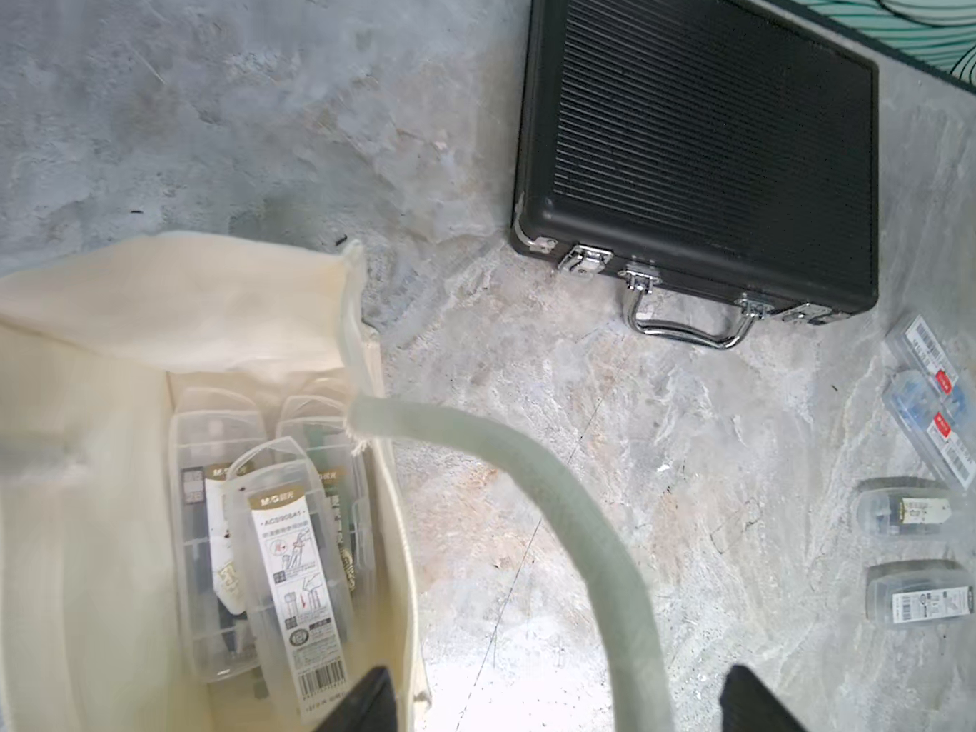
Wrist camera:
To face the black briefcase head-on, the hand should translate 10.3 cm to the right and 7.7 cm up.
The lateral and vertical move bringing the gripper in line with the handle located at (640, 277) is 6.2 cm to the right and 0.8 cm up.
In the pointing direction, the distance still to close between the jaws and the black briefcase is 33.0 cm.
